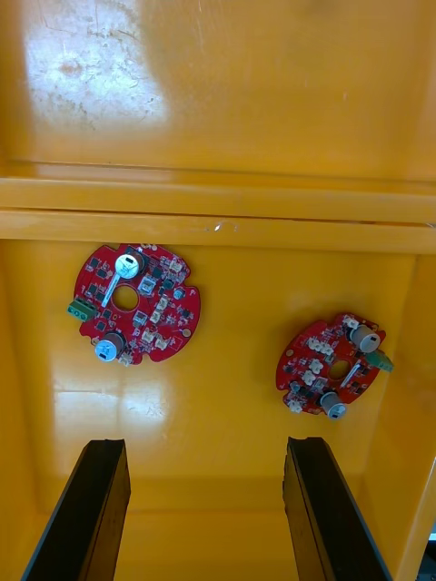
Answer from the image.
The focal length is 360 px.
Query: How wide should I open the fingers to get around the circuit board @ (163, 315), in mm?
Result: The circuit board @ (163, 315): about 92 millimetres.
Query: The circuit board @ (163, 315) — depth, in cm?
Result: It's roughly 25.4 centimetres from the lens.
